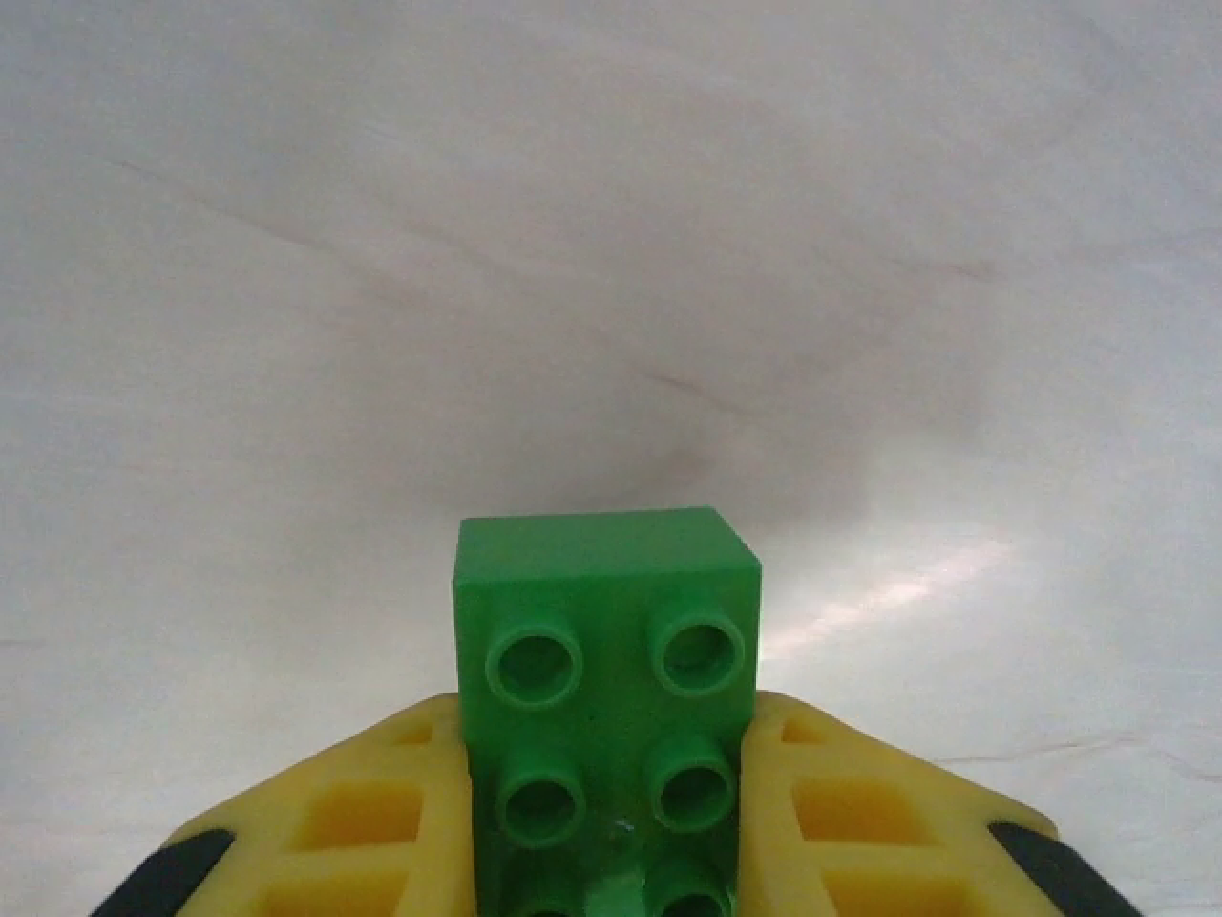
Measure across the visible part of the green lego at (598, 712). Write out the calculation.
True size ≈ 3.0 cm
Edges: (463, 712), (753, 712)
Apparent size = 753 - 463 = 290 px
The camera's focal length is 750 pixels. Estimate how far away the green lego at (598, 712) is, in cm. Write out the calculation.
Distance = focal length · true size / apparent size = 750 · 3.0 / 290 = 7.8 cm
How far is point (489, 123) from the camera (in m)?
0.110
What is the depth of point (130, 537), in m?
0.131
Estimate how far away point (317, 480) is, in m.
0.126
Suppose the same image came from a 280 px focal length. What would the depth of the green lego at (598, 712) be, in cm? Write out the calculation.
Distance = focal length · true size / apparent size = 280 · 3.0 / 290 = 2.9 cm
